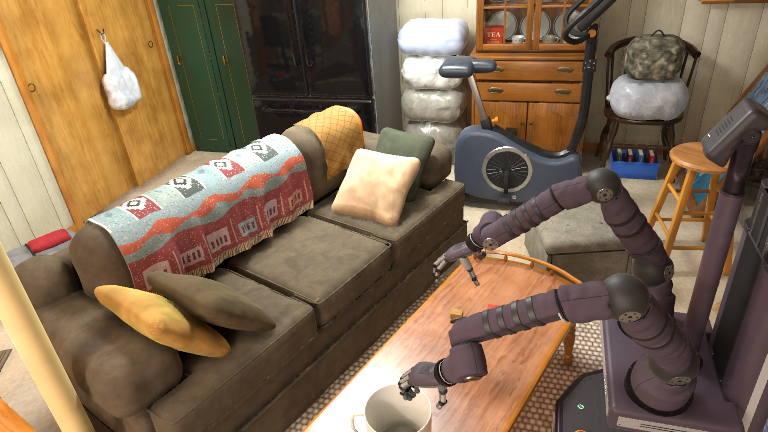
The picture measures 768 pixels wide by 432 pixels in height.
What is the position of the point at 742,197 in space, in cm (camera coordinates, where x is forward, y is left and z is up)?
(126.8, -83.3, 4.3)

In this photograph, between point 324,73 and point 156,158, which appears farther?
point 156,158

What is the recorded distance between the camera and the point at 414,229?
255.3 centimetres

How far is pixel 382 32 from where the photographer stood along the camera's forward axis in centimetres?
373.9

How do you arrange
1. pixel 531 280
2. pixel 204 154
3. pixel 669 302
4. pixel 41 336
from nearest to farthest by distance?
pixel 41 336
pixel 669 302
pixel 531 280
pixel 204 154

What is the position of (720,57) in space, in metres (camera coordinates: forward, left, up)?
(3.644, -2.247, 1.058)

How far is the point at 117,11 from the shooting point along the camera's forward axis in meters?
3.829

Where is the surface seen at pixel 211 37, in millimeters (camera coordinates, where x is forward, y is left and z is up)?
(4168, 1318, 1363)

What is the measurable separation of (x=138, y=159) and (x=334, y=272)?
260.9 centimetres

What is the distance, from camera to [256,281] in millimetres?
2296

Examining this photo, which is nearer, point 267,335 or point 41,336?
point 41,336

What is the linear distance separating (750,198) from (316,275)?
2.654m

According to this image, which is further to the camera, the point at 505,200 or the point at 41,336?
the point at 505,200

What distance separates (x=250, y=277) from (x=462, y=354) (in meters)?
1.338

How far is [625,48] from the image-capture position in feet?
12.394

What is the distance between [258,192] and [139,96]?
2.154 metres

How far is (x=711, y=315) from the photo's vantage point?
2.549 m

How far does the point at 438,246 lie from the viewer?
112.36 inches

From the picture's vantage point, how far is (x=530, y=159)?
3.267m

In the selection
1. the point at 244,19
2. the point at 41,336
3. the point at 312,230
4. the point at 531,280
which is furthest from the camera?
the point at 244,19

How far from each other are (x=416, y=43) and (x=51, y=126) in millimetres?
2414

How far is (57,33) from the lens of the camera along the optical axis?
342.6cm

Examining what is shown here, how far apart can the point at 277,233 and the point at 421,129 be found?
1835 millimetres
